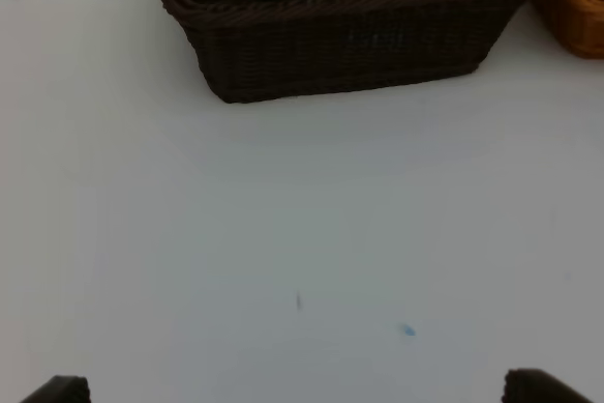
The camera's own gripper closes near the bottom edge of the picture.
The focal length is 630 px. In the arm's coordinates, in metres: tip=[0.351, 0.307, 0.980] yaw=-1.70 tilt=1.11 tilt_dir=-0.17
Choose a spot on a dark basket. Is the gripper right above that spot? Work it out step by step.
Dark basket: pixel (267, 44)
Spot straight below the gripper: below the picture
Offset right in the picture ≈ 0.002 m
Offset up in the picture ≈ 0.378 m
Picture right, in the arm's axes = (cos(yaw), sin(yaw)) = (cos(-1.70), sin(-1.70)) = (-0.129, -0.992)
Picture up, in the arm's axes = (-sin(yaw), cos(yaw)) = (0.992, -0.129)
Move = offset right × picture right + offset up × picture up = 0.002 × (-0.129, -0.992) + 0.378 × (0.992, -0.129) = (0.375, -0.051) m
New position = tip + move = (0.351, 0.307) + (0.375, -0.051) = (0.726, 0.256) m
Distance to move = √(0.375² + (-0.051)²) = 0.378 m
Lined up (within 0.02 m)? 0.378 ≥ 0.02, so no
